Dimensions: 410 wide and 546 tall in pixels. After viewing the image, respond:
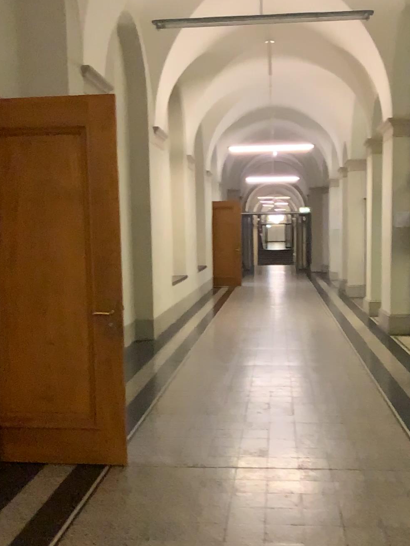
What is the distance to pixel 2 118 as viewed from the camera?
4302 mm

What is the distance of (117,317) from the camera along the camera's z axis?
4.29 metres

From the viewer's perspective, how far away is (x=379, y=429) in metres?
4.79

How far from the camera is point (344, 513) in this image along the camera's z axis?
347 cm

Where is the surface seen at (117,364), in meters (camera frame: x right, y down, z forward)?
(-0.56, 0.59, 4.27)

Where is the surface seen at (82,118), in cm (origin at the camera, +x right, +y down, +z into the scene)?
(-76, -96, 418)

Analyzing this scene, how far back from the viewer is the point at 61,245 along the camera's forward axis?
4.28 metres

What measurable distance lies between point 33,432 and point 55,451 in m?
0.19

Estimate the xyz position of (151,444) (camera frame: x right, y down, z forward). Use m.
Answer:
(-0.38, 1.22, 4.68)

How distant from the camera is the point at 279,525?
10.9ft

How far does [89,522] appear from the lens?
343cm

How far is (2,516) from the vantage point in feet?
11.6

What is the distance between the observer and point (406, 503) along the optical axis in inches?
141
